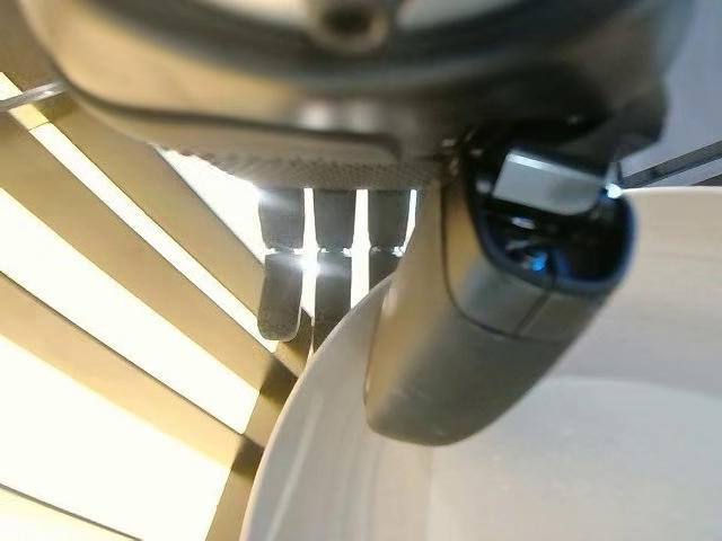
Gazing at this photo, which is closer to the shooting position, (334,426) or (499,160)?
(499,160)

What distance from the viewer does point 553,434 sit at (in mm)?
109

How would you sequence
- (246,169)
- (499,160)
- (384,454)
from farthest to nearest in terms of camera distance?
(384,454)
(246,169)
(499,160)

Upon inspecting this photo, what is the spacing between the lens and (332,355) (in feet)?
0.320

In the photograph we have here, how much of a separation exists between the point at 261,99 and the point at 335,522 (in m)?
0.100

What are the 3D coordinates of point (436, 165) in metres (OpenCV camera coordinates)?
(0.011, -0.022, 0.063)

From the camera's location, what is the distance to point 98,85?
0.161 feet

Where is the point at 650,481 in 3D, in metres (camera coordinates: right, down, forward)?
(0.080, 0.057, 0.100)

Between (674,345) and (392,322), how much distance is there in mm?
104

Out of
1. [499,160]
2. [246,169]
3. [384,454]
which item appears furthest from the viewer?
[384,454]

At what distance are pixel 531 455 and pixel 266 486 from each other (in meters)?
0.078

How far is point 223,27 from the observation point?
0.041 meters

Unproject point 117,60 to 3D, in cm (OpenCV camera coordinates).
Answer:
(-3.5, -3.0, 4.6)

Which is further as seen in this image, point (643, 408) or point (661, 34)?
point (643, 408)

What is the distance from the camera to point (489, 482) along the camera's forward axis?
0.341 ft

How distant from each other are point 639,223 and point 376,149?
94 mm

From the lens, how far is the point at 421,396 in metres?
0.068

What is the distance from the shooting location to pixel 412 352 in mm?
64

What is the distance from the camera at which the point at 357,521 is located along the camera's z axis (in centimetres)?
9.7

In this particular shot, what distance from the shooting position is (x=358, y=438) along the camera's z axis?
0.102 metres

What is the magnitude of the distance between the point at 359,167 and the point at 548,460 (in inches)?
4.02

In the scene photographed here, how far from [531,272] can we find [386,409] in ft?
0.154

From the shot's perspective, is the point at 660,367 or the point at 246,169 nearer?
the point at 246,169
